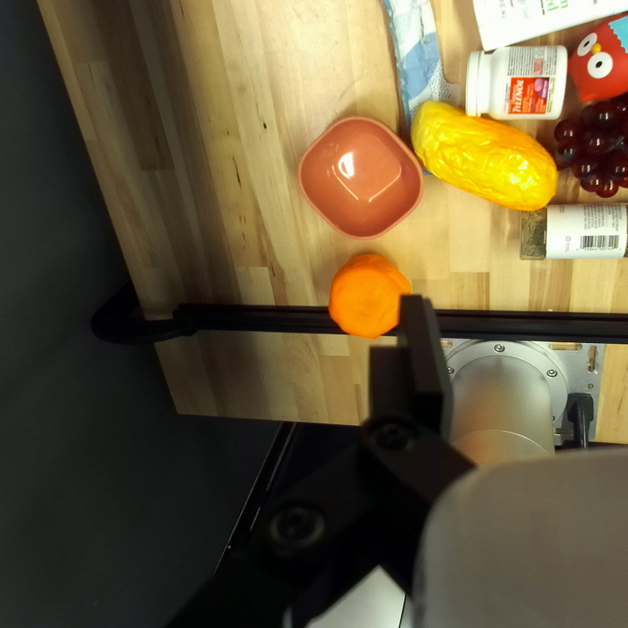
distance from the glossy coral rounded-square bowl at pixel <358, 166> to the spice jar at pixel <621, 229> is roughly twenty-one centimetres
The width of the glossy coral rounded-square bowl is nine centimetres.
Seen from the camera, the spice jar at pixel <621, 229> lies at a depth of forty-six centimetres.
